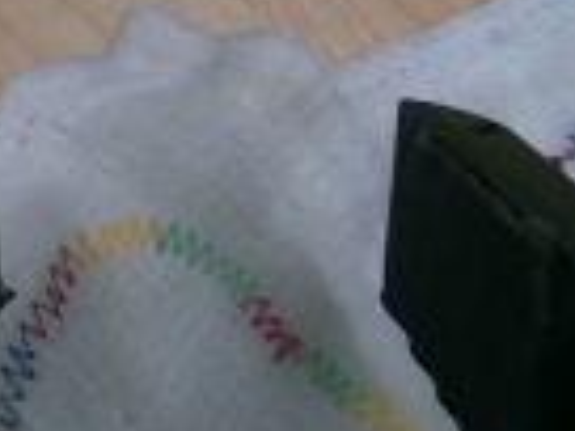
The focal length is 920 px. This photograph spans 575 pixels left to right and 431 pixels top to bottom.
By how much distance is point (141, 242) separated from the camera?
10.8 cm

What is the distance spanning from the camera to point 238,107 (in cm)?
12.6

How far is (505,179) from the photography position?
0.086 metres

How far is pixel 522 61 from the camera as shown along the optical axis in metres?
0.159

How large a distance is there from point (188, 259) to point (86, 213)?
0.54 inches

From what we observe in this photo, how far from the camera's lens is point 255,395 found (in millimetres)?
105

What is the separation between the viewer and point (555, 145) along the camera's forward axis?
0.155 metres

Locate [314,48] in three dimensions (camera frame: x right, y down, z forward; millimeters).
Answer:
(4, -27, 150)

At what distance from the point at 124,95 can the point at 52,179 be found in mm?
22

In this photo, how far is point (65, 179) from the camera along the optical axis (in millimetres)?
112

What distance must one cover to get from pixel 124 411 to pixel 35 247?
22 mm

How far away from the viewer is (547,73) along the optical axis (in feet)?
0.522

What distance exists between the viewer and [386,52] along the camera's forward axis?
0.153 meters

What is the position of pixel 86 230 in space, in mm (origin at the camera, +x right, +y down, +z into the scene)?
(-24, 2, 108)

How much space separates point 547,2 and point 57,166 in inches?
3.70

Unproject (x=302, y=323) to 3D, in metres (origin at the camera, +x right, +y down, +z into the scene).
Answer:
(0.001, 0.013, 0.113)
